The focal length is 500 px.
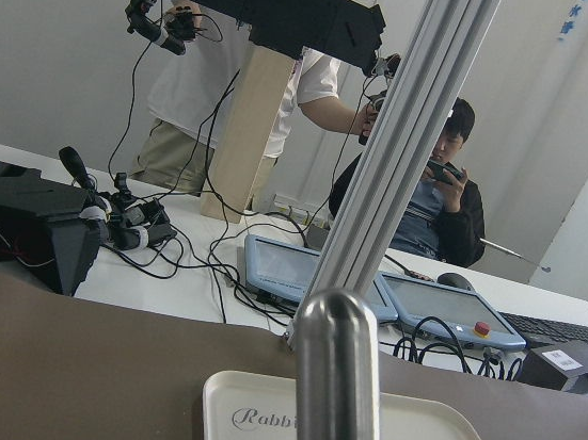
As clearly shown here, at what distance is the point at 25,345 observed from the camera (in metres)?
0.44

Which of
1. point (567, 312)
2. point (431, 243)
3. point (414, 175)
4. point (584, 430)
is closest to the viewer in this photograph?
point (414, 175)

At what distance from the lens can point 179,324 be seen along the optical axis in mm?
552

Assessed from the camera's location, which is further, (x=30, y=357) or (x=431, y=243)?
(x=431, y=243)

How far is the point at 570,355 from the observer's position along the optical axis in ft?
3.20

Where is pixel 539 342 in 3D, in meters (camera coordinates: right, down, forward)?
(0.542, 0.271, 1.090)

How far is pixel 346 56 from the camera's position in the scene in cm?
104.7

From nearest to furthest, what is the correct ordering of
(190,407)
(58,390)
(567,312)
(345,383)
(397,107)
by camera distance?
1. (345,383)
2. (58,390)
3. (190,407)
4. (397,107)
5. (567,312)

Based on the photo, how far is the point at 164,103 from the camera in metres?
1.41

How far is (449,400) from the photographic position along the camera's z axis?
0.61 meters

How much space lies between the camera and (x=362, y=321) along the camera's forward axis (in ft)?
0.36

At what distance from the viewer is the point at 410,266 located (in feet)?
4.36

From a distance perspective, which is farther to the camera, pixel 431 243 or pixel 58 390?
pixel 431 243

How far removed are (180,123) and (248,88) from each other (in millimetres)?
395

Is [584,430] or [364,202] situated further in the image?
[584,430]

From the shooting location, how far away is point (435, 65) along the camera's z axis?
47.8cm

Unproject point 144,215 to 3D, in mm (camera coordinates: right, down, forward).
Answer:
(-278, -8, 930)

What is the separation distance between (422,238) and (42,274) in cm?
135.5

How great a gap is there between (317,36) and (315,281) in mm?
636

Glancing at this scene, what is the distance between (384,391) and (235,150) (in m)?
0.68

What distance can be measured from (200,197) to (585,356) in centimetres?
91.9

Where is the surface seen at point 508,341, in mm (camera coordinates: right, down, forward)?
(439, 249, 1011)

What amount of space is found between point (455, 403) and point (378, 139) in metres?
0.34
